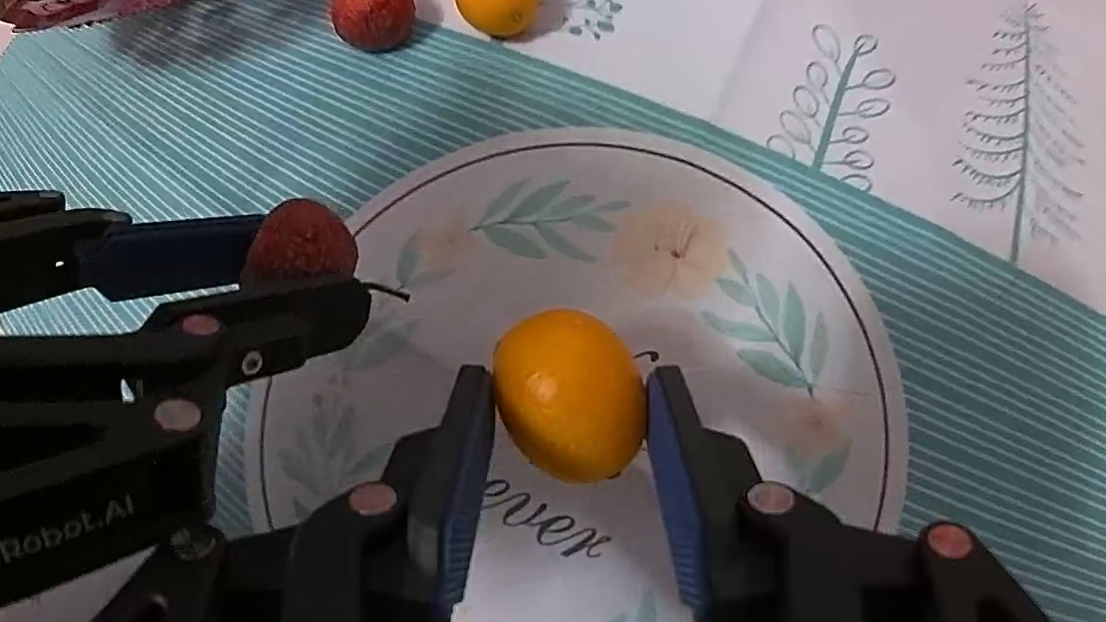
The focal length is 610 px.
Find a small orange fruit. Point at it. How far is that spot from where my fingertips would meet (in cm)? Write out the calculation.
Where the fingertips would meet: pixel (574, 392), depth ≈ 12.9 cm
Small orange fruit: pixel (568, 408), depth ≈ 10.9 cm
Ahead = object depth - fingertip depth = 10.9 - 12.9 = -2.0 cm
Right of the fingertips ≈ -0.1 cm
Down from the fingertips ≈ -0.3 cm
Straight-line distance = √(ahead² + right² + down²) = √((-2.0)² + (-0.1)² + (-0.3)²) = 2.0 cm
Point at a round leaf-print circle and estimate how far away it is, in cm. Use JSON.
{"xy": [816, 236], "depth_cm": 18.4}
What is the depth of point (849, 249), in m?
0.18
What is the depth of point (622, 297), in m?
0.18
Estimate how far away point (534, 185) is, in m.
0.20
